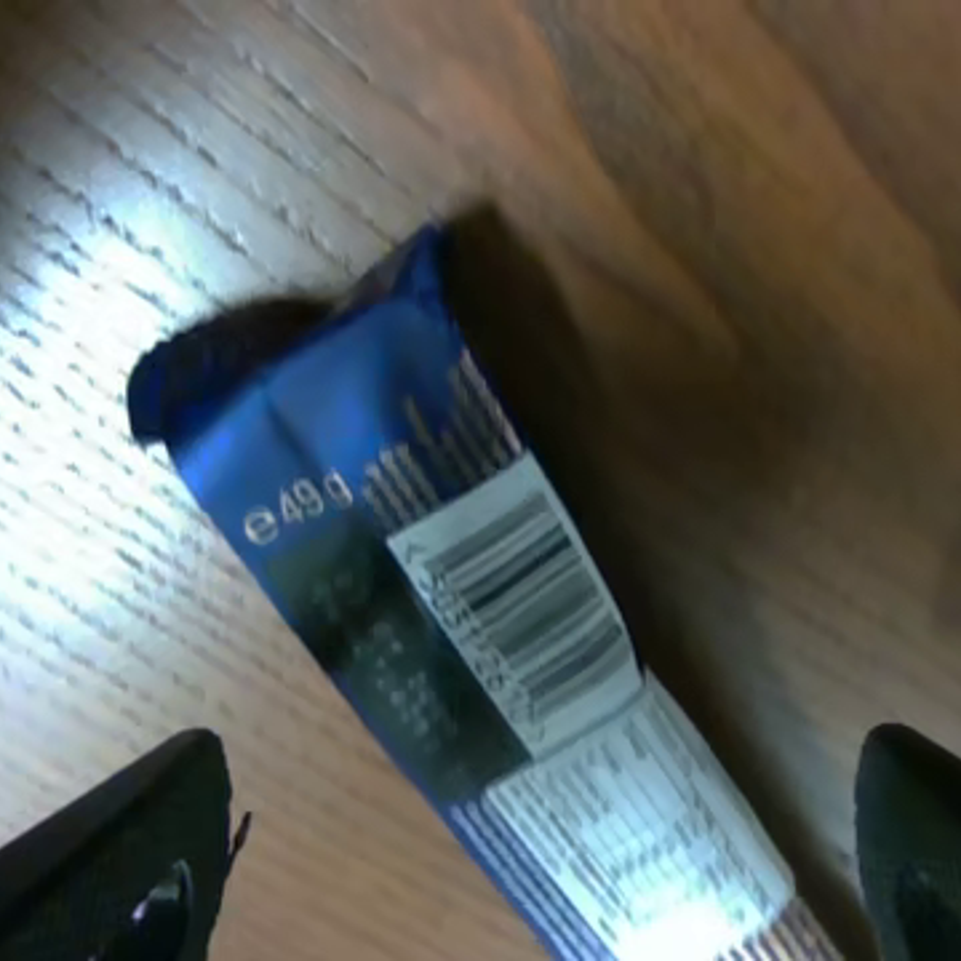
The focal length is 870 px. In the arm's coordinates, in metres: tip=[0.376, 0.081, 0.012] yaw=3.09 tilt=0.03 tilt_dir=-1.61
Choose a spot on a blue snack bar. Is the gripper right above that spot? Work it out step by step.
Blue snack bar: pixel (463, 615)
Going straight down, the gripper lands at: (529, 782)
Gap right in the image ≈ -0.007 m
Gap up in the image ≈ 0.022 m
Image right, in the arm's axes = (cos(yaw), sin(yaw)) = (cos(3.09), sin(3.09)) = (-0.999, 0.052)
Image up, in the arm's axes = (-sin(yaw), cos(yaw)) = (-0.052, -0.999)
Move = gap right * image right + gap up * image up = -0.007 * (-0.999, 0.052) + 0.022 * (-0.052, -0.999) = (0.006, -0.022) m
Target = tip + move = (0.376, 0.081) + (0.006, -0.022) = (0.382, 0.059) m
Length of the move = sqrt(0.006^2 + (-0.022)^2) = 0.023 m
Lined up (within 0.02 m)? 0.023 >= 0.02, so no
